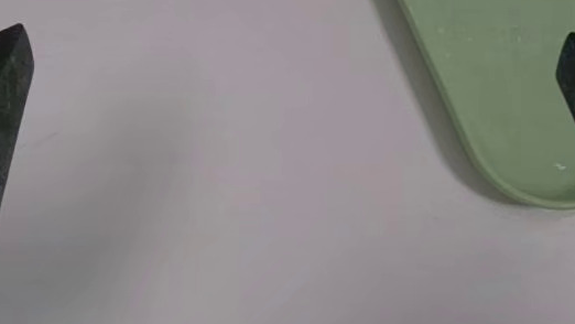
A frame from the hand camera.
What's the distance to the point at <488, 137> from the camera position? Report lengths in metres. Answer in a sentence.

I'd say 0.281 m.

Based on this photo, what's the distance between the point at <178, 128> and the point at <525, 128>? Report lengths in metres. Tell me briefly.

Looks like 0.135 m.

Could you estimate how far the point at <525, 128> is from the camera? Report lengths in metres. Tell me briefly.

Somewhere near 0.283 m.

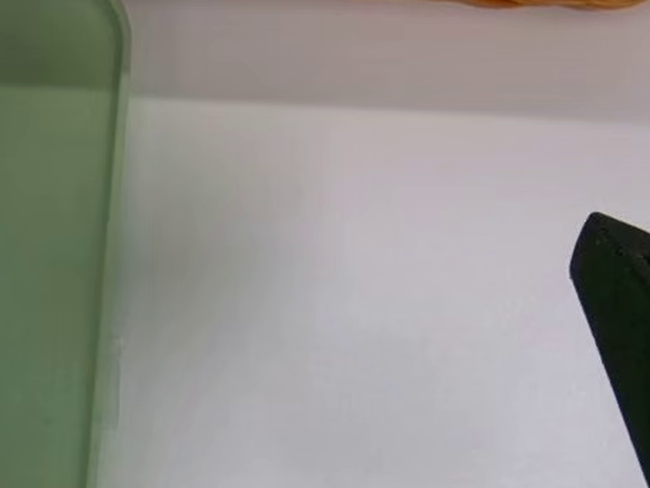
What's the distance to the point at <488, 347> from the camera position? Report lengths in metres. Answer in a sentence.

I'd say 0.315 m.

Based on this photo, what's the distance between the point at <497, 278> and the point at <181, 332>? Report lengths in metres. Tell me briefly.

Looks like 0.106 m.

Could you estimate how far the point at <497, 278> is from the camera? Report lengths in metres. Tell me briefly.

Somewhere near 0.321 m.

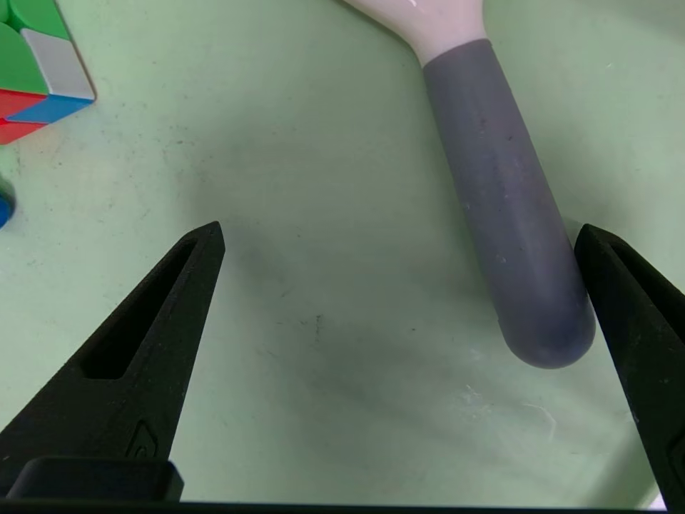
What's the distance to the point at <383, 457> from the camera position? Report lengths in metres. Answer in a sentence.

I'd say 0.155 m.

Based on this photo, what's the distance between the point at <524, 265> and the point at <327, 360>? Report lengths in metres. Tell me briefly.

Looks like 0.069 m.

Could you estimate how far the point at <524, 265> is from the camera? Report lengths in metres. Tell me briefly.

Somewhere near 0.115 m.

